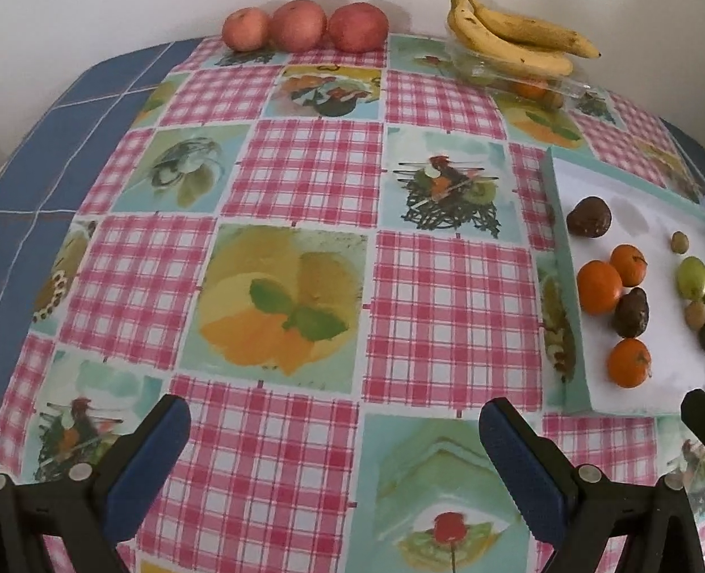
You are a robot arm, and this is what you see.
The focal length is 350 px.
Q: the spot at (427, 404) further from lens than the spot at (268, 120)
(yes/no)
A: No.
Q: The spot at (250, 15) closer than 55 centimetres to the lens? (yes/no)
A: Yes.
Q: Distance of the spot at (268, 120) relative to the spot at (366, 389)? Round it.
A: Around 27 centimetres.
Q: which one closer to camera, the spot at (552, 220) or the spot at (366, 389)?
A: The spot at (366, 389).
Q: What is the distance between the spot at (306, 186) and the spot at (250, 15), measured point to point? Round it.
A: Around 31 centimetres.
Q: Answer this for the image: the spot at (478, 463) closer to the camera than the spot at (306, 186)? (yes/no)
A: Yes.
